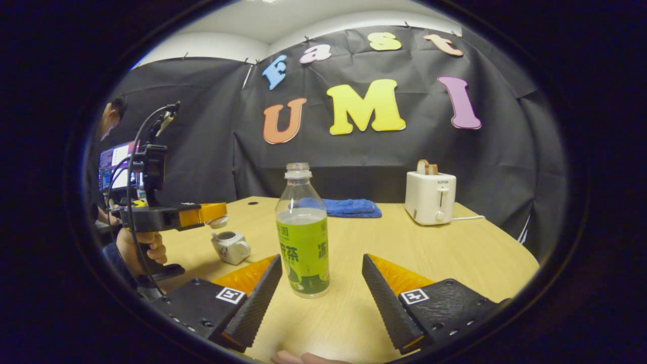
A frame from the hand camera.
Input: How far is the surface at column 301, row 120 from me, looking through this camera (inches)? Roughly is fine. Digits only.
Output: 33
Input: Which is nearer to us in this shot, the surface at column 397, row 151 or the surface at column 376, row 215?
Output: surface at column 376, row 215
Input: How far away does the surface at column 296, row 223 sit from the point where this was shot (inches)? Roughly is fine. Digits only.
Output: 6
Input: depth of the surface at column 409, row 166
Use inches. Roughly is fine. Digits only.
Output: 24
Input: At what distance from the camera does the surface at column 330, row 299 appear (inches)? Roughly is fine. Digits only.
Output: 7
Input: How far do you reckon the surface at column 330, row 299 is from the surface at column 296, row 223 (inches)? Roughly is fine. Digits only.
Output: 6
